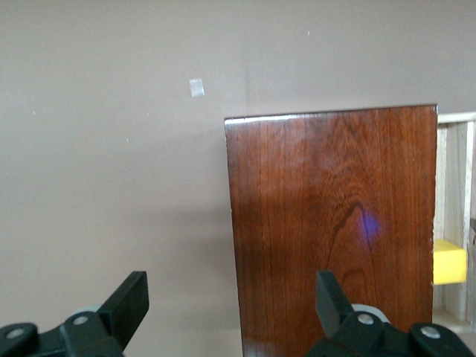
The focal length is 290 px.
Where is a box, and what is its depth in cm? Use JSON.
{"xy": [335, 223], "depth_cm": 36.0}
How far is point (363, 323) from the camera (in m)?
0.103
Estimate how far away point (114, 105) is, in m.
0.540
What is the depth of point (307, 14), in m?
0.515
